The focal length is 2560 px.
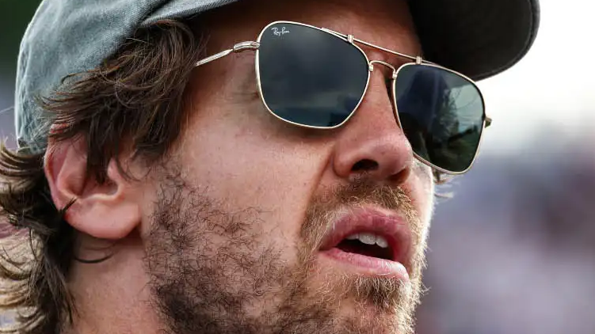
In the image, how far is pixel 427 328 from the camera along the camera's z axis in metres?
16.8

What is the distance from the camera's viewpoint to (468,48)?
646 cm

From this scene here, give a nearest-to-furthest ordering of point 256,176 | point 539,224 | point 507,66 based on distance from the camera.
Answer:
point 256,176 < point 507,66 < point 539,224

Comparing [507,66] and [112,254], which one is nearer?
[112,254]

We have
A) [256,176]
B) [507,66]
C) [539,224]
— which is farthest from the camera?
[539,224]

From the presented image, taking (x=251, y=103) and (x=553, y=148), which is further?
(x=553, y=148)

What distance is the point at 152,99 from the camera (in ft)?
17.3

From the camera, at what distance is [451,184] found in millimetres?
7825

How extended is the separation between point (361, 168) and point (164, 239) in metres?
0.44

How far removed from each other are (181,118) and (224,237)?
1.24 ft

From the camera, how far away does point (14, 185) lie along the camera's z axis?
236 inches

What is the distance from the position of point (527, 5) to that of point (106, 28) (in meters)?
1.23

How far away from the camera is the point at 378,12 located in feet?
18.8

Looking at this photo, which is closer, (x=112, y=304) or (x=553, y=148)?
(x=112, y=304)

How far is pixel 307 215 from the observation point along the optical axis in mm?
5097

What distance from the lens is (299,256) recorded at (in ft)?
16.6

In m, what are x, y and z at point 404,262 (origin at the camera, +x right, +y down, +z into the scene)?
(0.22, 0.20, 5.38)

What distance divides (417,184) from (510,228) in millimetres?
11313

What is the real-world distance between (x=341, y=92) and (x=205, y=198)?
1.20 feet

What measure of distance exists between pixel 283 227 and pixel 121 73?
1.77 ft

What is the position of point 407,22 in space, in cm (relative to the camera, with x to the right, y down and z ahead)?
(26, -34, 594)

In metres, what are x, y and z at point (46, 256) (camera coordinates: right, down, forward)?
(-0.57, 0.20, 5.80)

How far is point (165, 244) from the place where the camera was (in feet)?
17.1
